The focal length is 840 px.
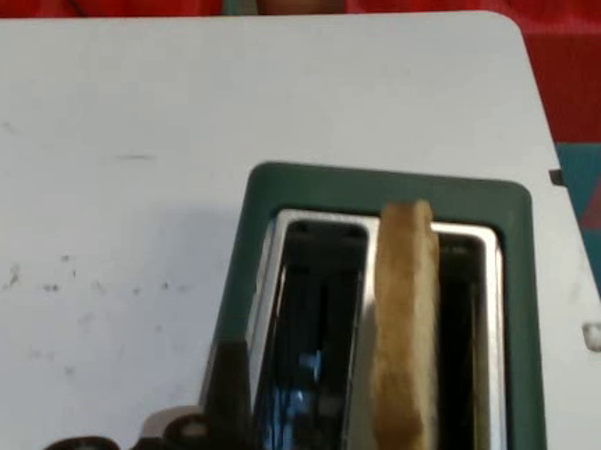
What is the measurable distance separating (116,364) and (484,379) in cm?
26.0

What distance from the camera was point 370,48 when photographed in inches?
27.19

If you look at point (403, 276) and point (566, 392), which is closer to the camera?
point (403, 276)

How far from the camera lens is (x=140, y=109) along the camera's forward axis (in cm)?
64.6

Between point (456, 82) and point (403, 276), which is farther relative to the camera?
point (456, 82)

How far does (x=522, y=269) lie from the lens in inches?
13.78

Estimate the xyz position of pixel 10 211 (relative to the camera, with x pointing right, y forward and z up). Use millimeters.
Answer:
(-201, 582, 10)

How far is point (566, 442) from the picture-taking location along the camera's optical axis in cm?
47.6

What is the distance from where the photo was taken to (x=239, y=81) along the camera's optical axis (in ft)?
2.18

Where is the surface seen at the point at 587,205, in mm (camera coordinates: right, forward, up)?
(352, 1051, 24)

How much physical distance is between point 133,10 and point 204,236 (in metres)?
0.36

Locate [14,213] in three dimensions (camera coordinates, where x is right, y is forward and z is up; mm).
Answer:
(-197, 580, 8)

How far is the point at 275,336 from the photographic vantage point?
0.34 m

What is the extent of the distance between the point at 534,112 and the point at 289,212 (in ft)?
1.11

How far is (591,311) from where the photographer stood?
529 mm

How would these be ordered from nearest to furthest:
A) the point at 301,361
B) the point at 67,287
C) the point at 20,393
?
the point at 301,361 → the point at 20,393 → the point at 67,287

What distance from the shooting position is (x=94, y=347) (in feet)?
1.68

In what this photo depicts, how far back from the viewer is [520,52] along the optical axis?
686mm

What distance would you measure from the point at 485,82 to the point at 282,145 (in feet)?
0.56

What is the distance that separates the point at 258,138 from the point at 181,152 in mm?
58

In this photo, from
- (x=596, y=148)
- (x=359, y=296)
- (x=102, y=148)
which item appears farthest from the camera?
(x=596, y=148)

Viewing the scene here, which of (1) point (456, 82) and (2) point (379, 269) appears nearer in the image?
(2) point (379, 269)

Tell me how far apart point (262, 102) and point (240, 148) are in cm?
5.1
